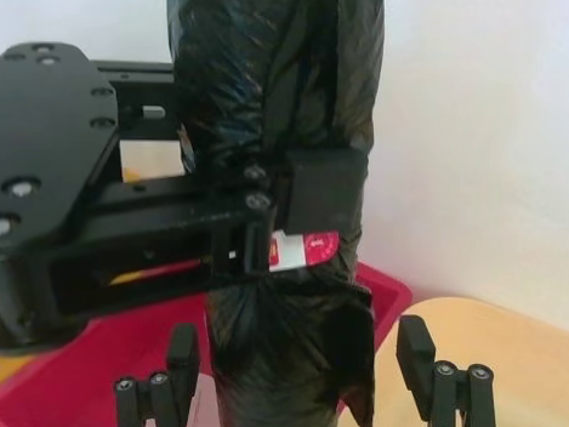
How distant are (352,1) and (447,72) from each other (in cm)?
22.4

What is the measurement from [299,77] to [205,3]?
0.87 inches

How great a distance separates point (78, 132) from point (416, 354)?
0.12 meters

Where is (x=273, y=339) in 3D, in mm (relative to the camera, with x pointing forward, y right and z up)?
(122, -3, -32)

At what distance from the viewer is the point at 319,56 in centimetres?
9.1

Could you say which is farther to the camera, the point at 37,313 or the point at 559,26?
the point at 559,26

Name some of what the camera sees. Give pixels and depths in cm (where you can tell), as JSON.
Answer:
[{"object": "narrow red-and-white label band", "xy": [305, 249]}, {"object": "garbage bag", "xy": [276, 44], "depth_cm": 9.0}]

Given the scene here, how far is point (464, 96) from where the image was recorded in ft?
0.95

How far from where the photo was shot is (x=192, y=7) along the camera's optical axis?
0.09m

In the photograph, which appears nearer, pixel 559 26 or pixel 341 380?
pixel 341 380

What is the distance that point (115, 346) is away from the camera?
33.8cm

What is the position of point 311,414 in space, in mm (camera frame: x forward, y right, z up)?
(143, 8, -61)

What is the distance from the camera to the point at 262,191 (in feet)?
0.31

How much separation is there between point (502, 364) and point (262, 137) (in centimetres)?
32.2

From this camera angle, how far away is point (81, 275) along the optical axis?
0.268ft

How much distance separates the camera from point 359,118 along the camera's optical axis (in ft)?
0.33

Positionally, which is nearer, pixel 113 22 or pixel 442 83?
pixel 442 83

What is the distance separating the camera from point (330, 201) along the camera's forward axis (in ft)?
0.35
